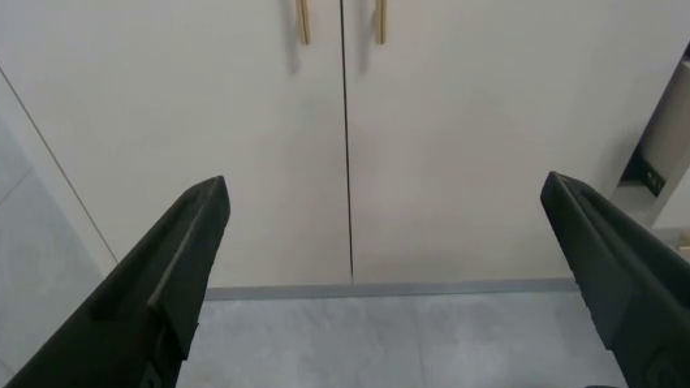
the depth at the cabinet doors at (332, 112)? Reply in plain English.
It's about 55.1 centimetres away.
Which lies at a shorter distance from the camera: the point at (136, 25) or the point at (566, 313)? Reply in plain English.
It's the point at (136, 25).
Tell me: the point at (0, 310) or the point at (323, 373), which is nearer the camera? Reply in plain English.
That's the point at (0, 310).
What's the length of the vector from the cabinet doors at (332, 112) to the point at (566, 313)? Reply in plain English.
64.1 centimetres
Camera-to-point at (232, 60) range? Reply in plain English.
50.7 centimetres.
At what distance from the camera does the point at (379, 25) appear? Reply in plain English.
Around 45.3 centimetres.
